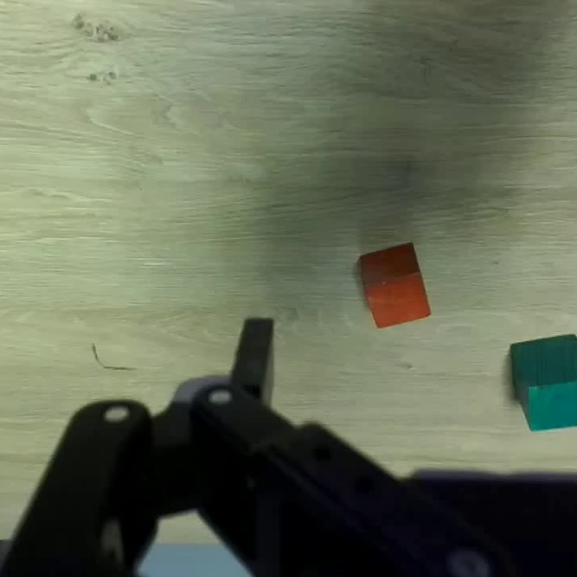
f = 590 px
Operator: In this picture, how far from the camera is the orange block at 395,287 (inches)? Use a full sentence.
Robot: In this image, the depth of the orange block at 395,287 is roughly 16.3 inches.
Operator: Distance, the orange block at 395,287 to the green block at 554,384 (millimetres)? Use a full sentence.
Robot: Measured point to point, the orange block at 395,287 and the green block at 554,384 are 140 millimetres apart.
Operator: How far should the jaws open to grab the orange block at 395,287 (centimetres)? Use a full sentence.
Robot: For the orange block at 395,287, the width is 4.3 centimetres.
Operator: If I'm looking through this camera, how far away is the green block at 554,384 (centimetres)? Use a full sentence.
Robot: The depth of the green block at 554,384 is 43.3 centimetres.
